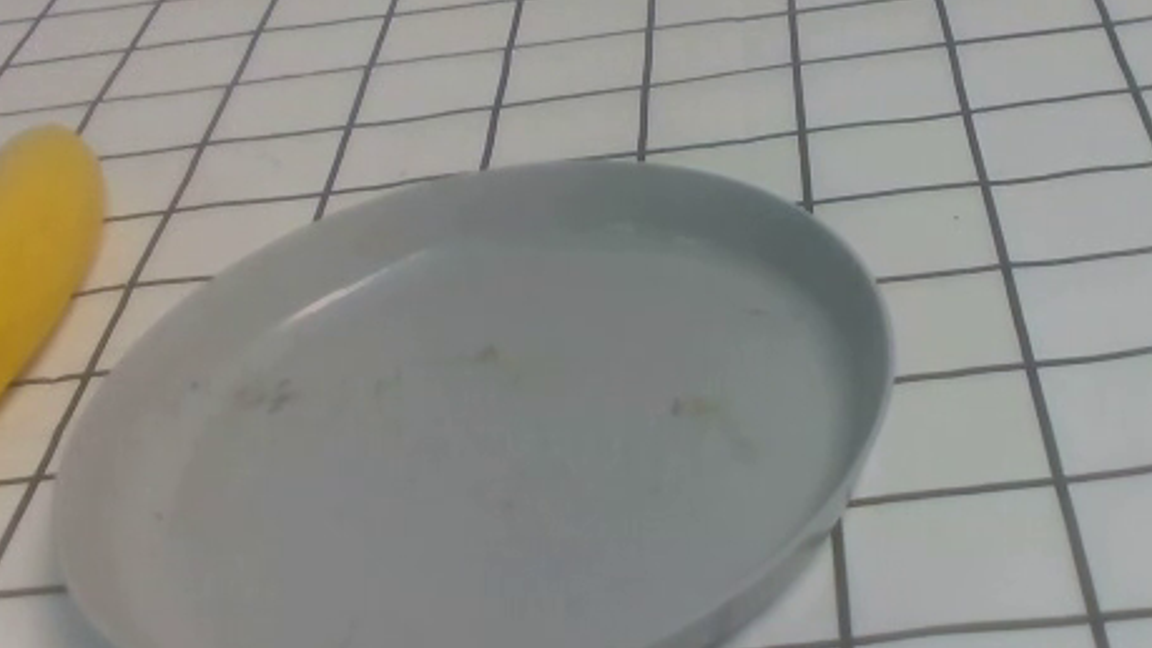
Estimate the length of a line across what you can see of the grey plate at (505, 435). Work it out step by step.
Actual size ≈ 18.7 cm
Opposite edges: (71, 589), (882, 319)
Size in pixels = sqrt((882 - 71)^2 + (589 - 319)^2) = 855 px
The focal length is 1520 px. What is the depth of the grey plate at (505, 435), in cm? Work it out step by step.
Depth = focal length * actual size / size in pixels = 1520 * 18.7 / 855 = 33.2 cm
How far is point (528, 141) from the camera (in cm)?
46.5
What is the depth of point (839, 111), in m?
0.452
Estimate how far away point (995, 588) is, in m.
0.306
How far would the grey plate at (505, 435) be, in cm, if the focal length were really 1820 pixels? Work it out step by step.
Depth = focal length * actual size / size in pixels = 1820 * 18.7 / 855 = 39.8 cm
